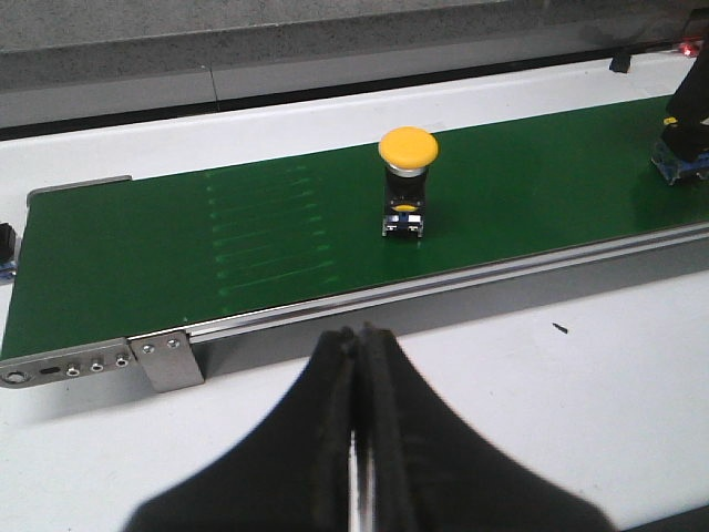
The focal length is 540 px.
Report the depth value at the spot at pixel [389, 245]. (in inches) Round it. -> 15 inches
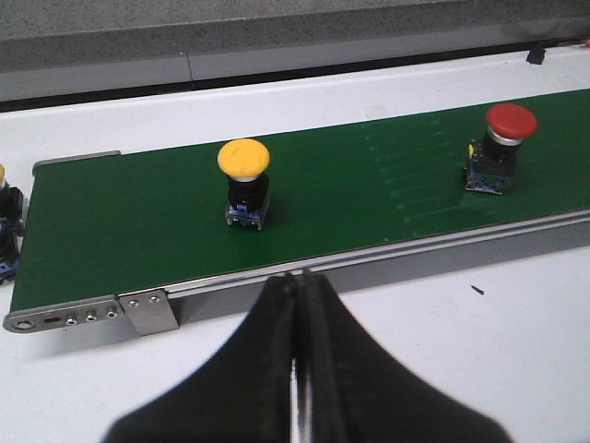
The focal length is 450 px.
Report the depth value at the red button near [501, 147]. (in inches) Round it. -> 14 inches
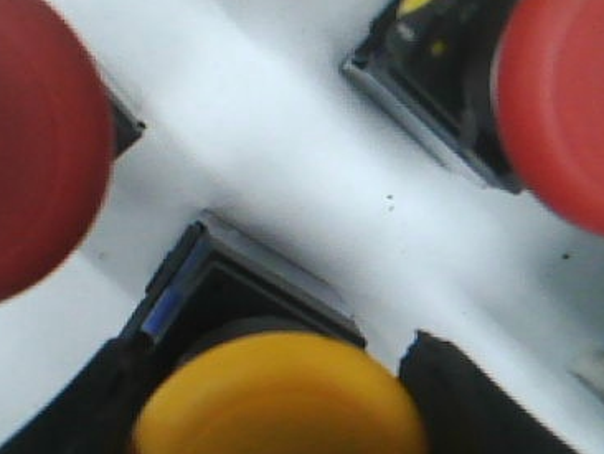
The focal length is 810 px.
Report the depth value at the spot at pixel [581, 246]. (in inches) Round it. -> 7 inches
